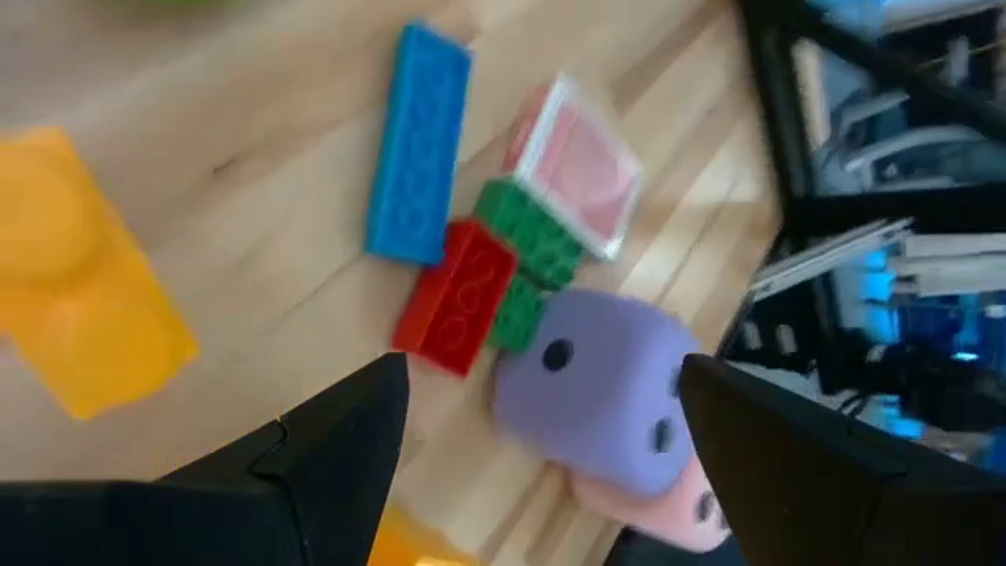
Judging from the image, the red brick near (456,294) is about 63 millimetres long.
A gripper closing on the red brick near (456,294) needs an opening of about 37 millimetres.
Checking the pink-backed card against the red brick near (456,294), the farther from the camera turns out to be the pink-backed card.
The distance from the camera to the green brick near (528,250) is 250 millimetres.
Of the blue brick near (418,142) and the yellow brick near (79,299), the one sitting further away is the blue brick.
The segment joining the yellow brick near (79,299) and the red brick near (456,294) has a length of 131 millimetres.
